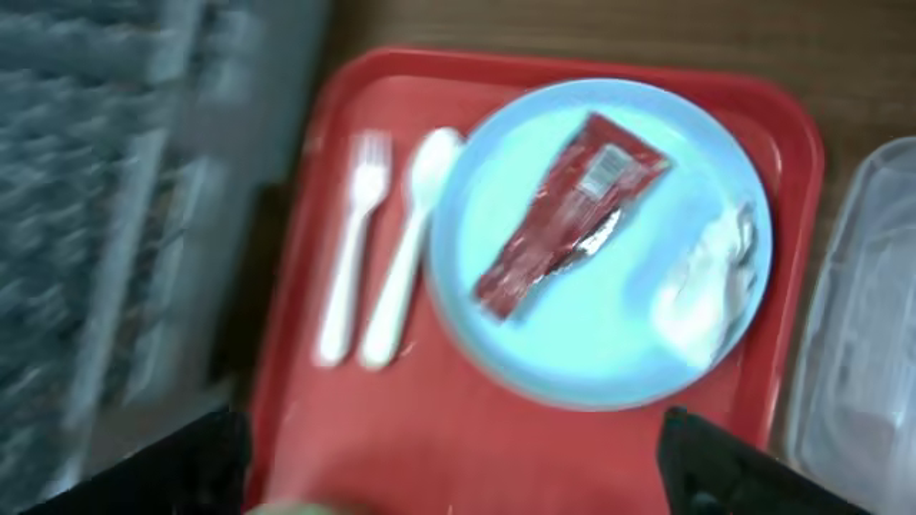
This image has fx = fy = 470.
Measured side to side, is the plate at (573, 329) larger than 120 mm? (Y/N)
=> Y.
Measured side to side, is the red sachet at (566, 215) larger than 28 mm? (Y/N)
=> Y.
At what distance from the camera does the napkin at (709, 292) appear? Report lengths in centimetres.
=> Roughly 23.9 cm.
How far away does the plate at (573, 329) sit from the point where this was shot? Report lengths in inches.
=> Roughly 10.6 in.
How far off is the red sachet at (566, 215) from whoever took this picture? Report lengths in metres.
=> Roughly 0.264 m.
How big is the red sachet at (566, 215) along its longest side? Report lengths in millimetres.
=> Roughly 130 mm.
